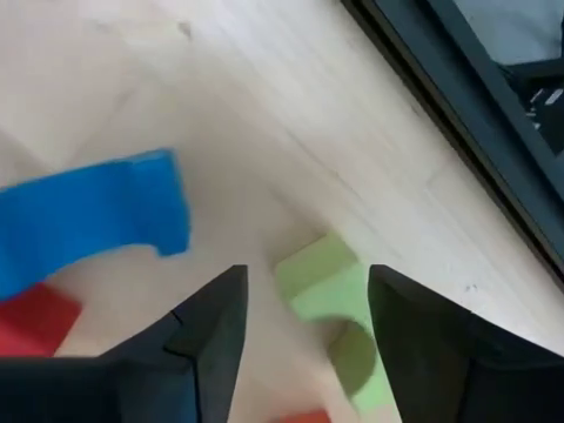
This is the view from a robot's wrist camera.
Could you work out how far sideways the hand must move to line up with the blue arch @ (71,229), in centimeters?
Left: 7.4 cm
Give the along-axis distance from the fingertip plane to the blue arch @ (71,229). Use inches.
0.6 in
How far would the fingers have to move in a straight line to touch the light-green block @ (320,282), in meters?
0.025 m
